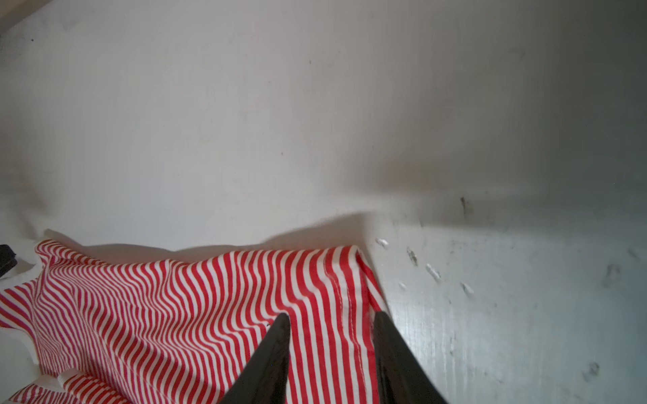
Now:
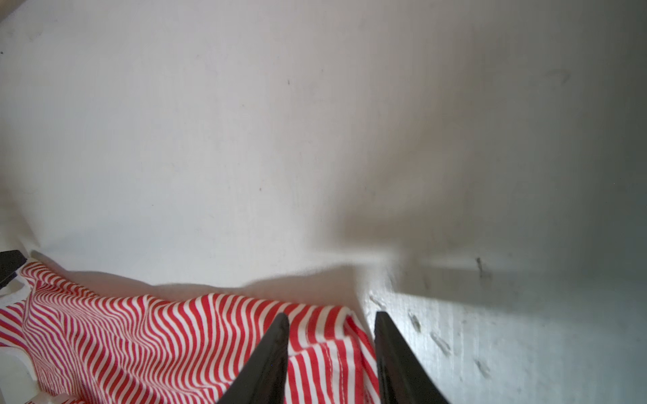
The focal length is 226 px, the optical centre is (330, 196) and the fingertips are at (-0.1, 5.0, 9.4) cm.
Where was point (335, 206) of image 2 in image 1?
[347, 164]
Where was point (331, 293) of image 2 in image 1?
[343, 238]
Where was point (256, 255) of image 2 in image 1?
[276, 213]
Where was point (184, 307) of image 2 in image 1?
[206, 265]
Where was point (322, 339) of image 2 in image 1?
[334, 278]
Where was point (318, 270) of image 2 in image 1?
[331, 221]
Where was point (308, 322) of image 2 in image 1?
[323, 263]
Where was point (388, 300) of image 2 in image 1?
[390, 241]
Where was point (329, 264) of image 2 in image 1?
[341, 214]
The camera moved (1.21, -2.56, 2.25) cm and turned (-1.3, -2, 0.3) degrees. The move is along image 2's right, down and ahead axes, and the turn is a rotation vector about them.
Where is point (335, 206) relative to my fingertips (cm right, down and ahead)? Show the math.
Same point in image 1: (347, 164)
Lens distortion: small
Without the rotation = (347, 164) rotated by (1.3, 2, -0.3) degrees = (355, 159)
Parallax in y = 159 − 206 = -47 px
Pixels from centre = 159 − 196 = -37 px
Depth = (focal length × move down − pixels from centre × move ahead) / parallax = (226 × (-2.56) − (-37) × 2.25) / (-47) = (-578.56 − (-83.25)) / (-47) = -495.31 / (-47) = 10.5 cm
Right of the camera = (x − centre x) × depth / focal length = (335 − 330) × 10.5 / 226 = 0.2 cm
Down from the camera = (y − centre y) × depth / focal length = (206 − 196) × 10.5 / 226 = 0.5 cm
From the fingertips = (right, down, depth) − fingertips = (0.2, 0.5, 10.5) − (-0.1, 5.0, 9.4) = (0.3, -4.5, 1.1) cm
Would closing now pinch that exact spot? no
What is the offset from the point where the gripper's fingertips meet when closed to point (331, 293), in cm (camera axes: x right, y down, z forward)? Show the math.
Same point in image 1: (343, 238)
Lens distortion: small
Without the rotation = (343, 238) rotated by (1.3, 2, -0.3) degrees = (351, 233)
Parallax in y = 233 − 293 = -60 px
Pixels from centre = 233 − 196 = 37 px
Depth = (focal length × move down − pixels from centre × move ahead) / parallax = (226 × (-2.56) − 37 × 2.25) / (-60) = (-578.56 − 83.25) / (-60) = -661.81 / (-60) = 11.0 cm
Right of the camera ≈ 0.0 cm
Down from the camera ≈ 4.4 cm
From the fingertips = (right, down, depth) − fingertips = (0.0, 4.4, 11.0) − (-0.1, 5.0, 9.4) = (0.1, -0.6, 1.6) cm
Would closing now pinch that exact spot? no
